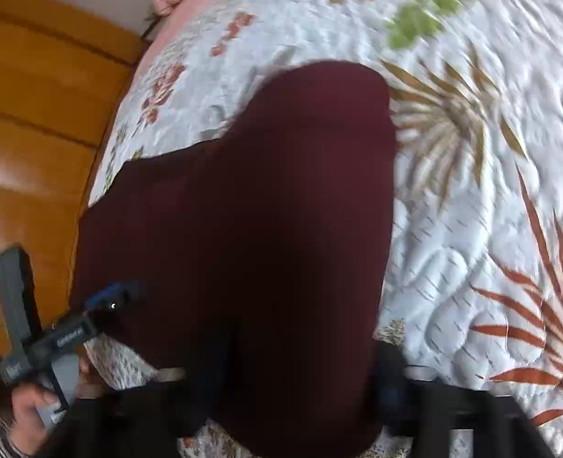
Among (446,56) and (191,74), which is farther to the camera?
(191,74)

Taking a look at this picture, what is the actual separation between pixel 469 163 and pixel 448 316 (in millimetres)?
64

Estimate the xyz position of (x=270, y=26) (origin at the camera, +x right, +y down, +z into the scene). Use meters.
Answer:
(-0.013, -0.207, 0.235)

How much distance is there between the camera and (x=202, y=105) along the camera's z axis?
0.906ft

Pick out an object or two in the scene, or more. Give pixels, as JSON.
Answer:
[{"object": "amber-yellow wooden cabinet", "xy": [7, 139]}]

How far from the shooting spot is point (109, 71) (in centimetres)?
162.8

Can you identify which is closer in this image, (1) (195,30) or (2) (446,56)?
(2) (446,56)

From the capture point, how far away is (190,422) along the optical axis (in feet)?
0.205

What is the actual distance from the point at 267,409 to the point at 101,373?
0.382 metres

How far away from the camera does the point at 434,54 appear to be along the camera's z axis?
0.387ft

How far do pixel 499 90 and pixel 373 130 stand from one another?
70 millimetres

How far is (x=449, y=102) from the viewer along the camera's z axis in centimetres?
10.9

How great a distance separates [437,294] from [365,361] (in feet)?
0.131

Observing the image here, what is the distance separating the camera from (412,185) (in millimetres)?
116

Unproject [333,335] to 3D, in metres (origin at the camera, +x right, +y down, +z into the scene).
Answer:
(0.018, 0.036, 0.090)

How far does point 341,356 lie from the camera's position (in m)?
0.088

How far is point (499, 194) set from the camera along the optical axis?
8.8cm

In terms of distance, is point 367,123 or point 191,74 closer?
point 367,123
